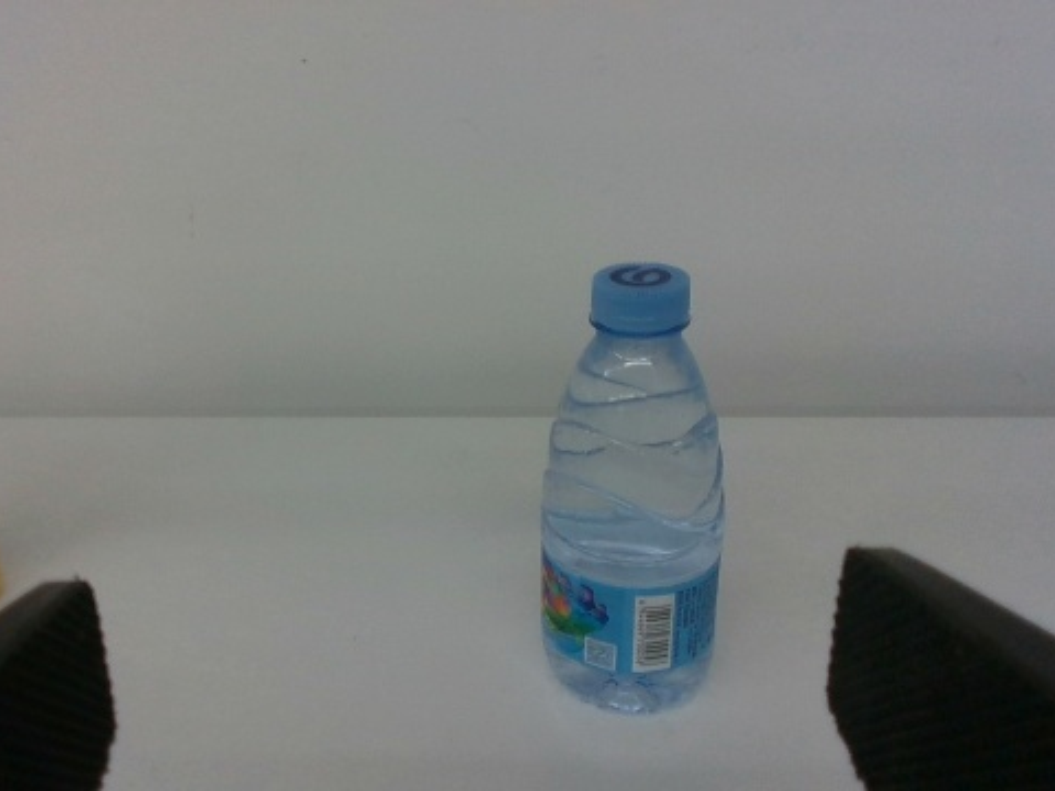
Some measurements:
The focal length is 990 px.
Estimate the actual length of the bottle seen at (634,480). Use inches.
6.5 inches

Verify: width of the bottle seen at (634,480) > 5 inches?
no

